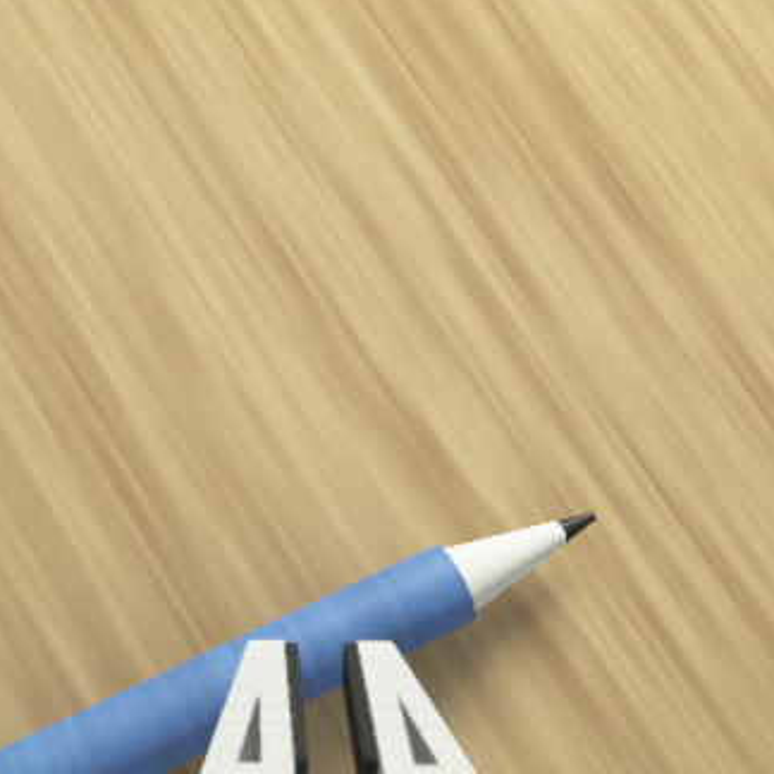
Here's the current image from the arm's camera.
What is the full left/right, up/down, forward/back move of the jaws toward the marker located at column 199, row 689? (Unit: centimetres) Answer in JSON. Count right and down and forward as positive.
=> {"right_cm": -1.4, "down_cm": 1.2, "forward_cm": 1.4}
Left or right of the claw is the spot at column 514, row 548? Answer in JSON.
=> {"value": "right"}
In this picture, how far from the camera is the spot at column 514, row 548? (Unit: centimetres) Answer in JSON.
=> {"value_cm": 15.8}
